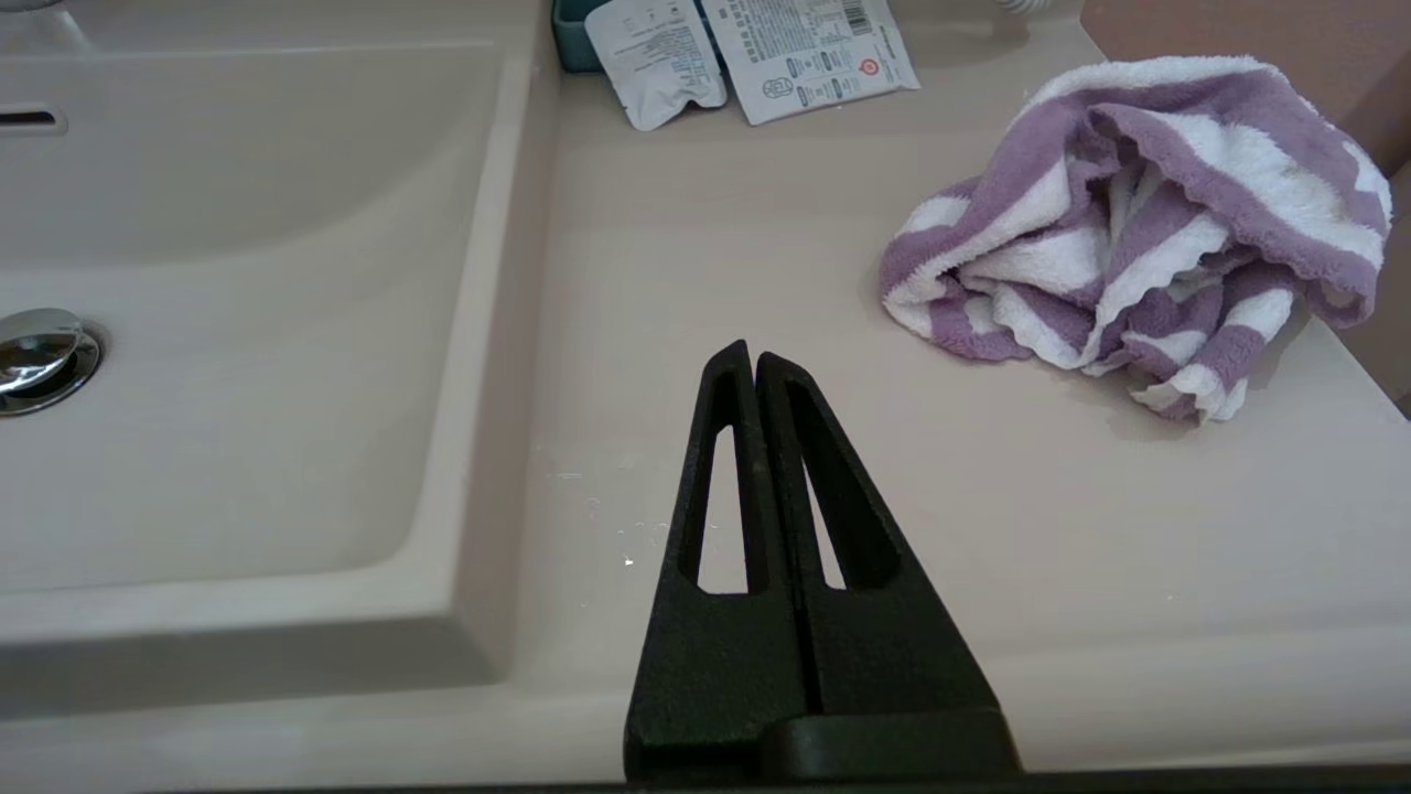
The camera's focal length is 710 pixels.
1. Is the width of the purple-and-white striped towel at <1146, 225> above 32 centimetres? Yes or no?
no
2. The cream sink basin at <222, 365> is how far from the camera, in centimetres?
39.2 centimetres, roughly.
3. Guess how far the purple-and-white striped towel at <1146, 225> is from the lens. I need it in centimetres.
29.2 centimetres from the camera.
